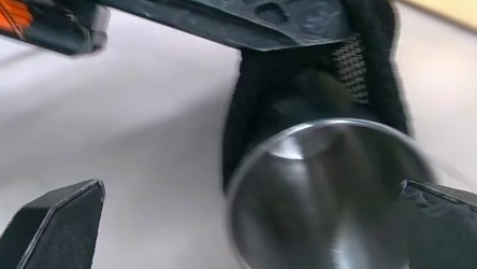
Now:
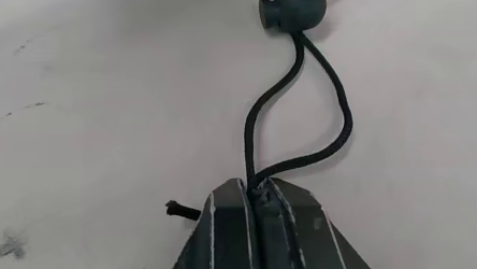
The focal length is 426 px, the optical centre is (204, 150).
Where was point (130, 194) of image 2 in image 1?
out of view
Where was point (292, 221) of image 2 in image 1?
on the gripper
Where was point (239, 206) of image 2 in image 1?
on the gripper
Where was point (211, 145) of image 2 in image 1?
out of view
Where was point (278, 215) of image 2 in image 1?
on the gripper
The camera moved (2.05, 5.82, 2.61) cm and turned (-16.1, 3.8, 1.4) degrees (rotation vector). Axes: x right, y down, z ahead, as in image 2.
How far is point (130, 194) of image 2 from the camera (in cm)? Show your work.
Same point in image 1: out of view, so can't triangulate
Depth ≈ 9.9 cm
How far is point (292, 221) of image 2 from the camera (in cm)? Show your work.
Same point in image 1: it moves with the camera, so can't triangulate
Depth ≈ 7.3 cm
